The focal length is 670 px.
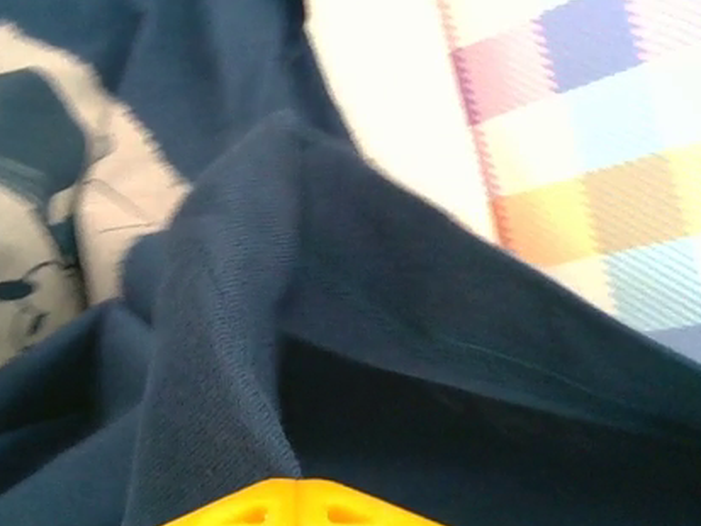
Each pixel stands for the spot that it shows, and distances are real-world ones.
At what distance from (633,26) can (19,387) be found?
2.165 ft

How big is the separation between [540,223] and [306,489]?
0.703 metres

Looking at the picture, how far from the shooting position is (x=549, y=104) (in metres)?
0.727

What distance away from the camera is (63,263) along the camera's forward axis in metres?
0.257

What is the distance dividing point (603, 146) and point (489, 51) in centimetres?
16.2

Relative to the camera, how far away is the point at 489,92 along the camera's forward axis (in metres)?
0.758

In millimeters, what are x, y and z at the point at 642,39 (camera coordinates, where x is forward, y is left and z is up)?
(673, -284, 218)

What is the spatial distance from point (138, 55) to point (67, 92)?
1.95 inches

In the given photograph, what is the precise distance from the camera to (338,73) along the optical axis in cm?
51.5

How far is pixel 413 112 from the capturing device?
0.605 meters

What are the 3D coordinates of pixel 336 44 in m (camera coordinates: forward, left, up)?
(0.521, 0.011, 0.170)

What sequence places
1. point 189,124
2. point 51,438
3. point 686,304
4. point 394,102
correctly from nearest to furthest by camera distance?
1. point 51,438
2. point 189,124
3. point 394,102
4. point 686,304

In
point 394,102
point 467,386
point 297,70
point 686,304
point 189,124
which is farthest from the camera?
point 686,304

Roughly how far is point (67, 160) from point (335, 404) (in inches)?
6.62

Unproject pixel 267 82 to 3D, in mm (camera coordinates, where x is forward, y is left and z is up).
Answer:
(407, 51, 111)

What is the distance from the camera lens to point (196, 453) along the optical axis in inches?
4.45

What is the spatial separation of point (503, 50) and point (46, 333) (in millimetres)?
625

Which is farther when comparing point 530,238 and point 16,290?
point 530,238

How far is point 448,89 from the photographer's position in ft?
2.239

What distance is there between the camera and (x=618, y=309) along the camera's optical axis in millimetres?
723

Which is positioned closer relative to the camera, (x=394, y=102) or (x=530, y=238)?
(x=394, y=102)

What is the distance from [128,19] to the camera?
1.081 feet

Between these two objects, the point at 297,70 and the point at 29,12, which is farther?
the point at 297,70
